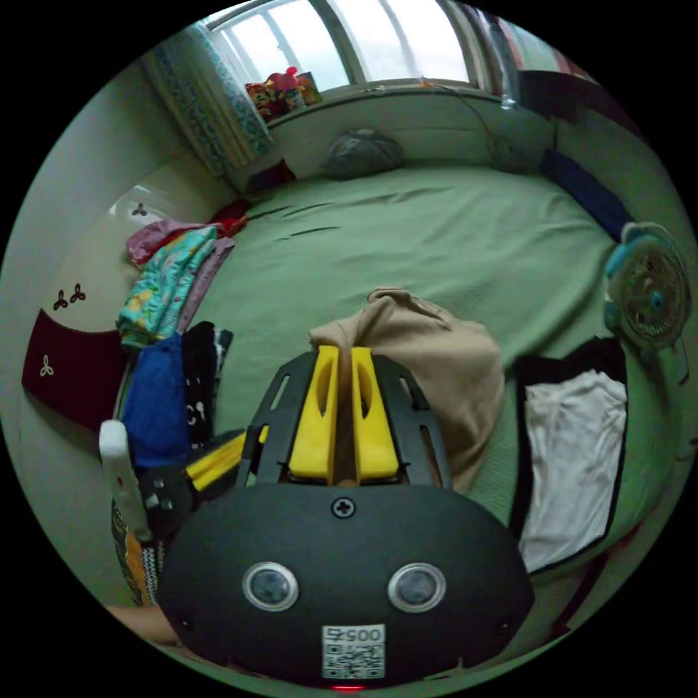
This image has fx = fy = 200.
(1) Point x=451, y=503 is how far from the camera, in meters?
Solution: 0.044m.
(2) Point x=461, y=233 is how far from the camera, in meters?
Solution: 0.464m.
(3) Point x=179, y=445 is how far from the camera, in meters?
Solution: 0.313m.
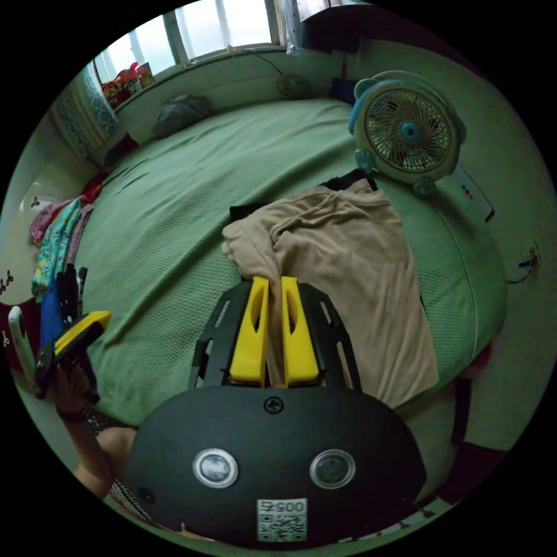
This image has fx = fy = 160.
(4) Point x=170, y=382 is how far from the camera, in meters?
Solution: 0.226m.
(5) Point x=358, y=244 is how far from the camera, in meters?
Solution: 0.240m.
(6) Point x=398, y=241 is how far from the camera, in meters?
Solution: 0.223m.
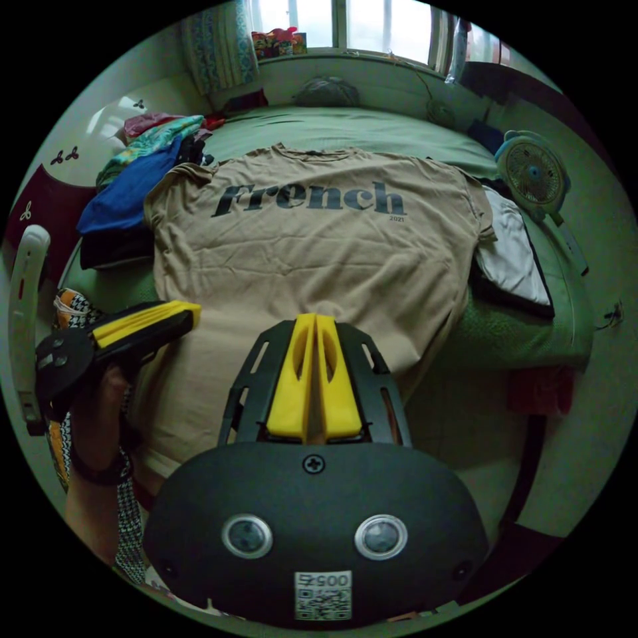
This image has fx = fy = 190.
(7) Point x=381, y=185 is how far from the camera, in meters?
Solution: 0.312m.
(8) Point x=332, y=173 is how far from the camera, in meters?
Solution: 0.320m.
(9) Point x=409, y=256 is how far from the camera, in meters?
Solution: 0.251m.
